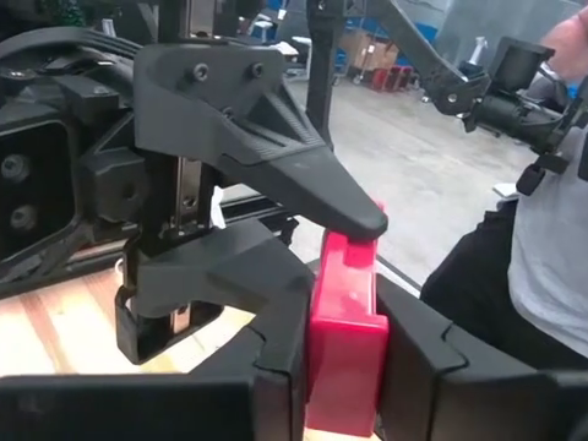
In this photo, of the block near (346, 321) and point (238, 165), the more distant one is point (238, 165).
The nearer to the camera, of point (16, 94) and point (284, 331), is point (284, 331).
In camera coordinates, point (130, 327) has a depth of 16.7 cm.
Of point (321, 419) and point (202, 263), the lower depth value goes to point (321, 419).
Point (196, 214) sits 16.1 cm from the camera.
